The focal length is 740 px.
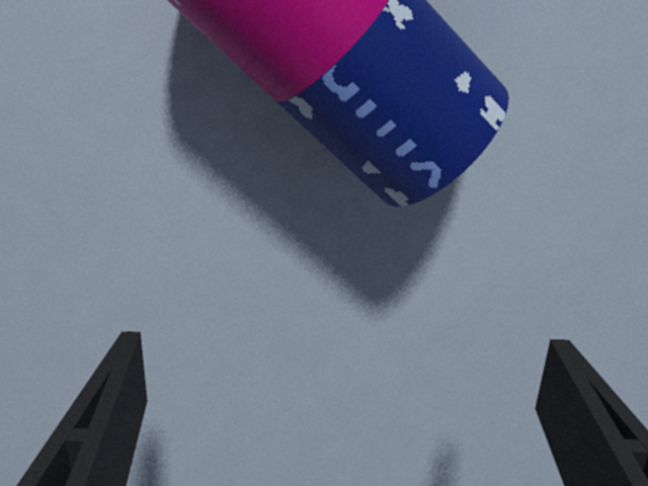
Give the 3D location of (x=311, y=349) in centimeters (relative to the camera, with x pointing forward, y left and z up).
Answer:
(19.5, 0.3, -2.8)

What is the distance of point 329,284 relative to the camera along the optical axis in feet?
0.610

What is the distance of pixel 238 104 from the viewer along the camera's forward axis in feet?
0.533

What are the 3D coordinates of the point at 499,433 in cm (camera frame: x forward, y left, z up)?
(21.4, -5.0, -5.4)

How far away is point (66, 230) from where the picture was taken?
0.173 meters

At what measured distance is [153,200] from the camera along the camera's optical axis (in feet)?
0.562

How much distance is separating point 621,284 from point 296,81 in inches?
4.29

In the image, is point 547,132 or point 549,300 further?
point 549,300

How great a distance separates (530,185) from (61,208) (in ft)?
0.362

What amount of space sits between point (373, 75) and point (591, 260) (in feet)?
0.296

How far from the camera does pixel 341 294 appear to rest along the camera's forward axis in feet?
0.615

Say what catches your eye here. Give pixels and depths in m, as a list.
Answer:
- battery (367,83): 0.129 m

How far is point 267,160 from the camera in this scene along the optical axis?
0.555 ft

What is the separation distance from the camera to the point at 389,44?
0.127 metres

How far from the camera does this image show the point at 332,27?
0.407ft

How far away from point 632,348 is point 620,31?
0.086m
